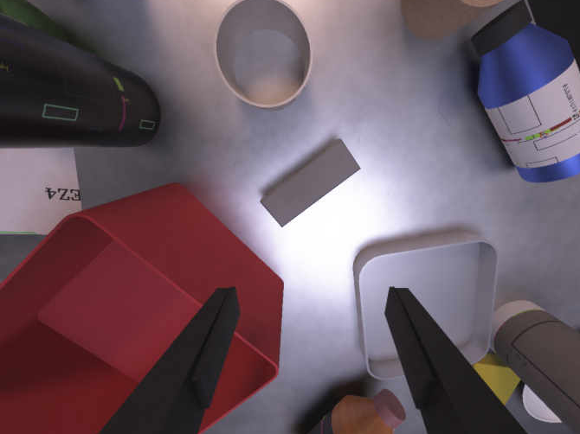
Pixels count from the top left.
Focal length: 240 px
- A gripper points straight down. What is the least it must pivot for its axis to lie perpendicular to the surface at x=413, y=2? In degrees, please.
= 88
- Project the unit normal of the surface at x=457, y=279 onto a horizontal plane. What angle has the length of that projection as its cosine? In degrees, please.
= 90
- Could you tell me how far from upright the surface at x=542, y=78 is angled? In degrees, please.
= 69
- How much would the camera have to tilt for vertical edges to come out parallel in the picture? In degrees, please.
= 74
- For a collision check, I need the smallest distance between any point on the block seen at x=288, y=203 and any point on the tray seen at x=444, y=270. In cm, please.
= 6.7
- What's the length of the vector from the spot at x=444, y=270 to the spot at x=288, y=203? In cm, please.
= 16.9
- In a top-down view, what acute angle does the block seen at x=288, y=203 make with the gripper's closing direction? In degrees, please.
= 37
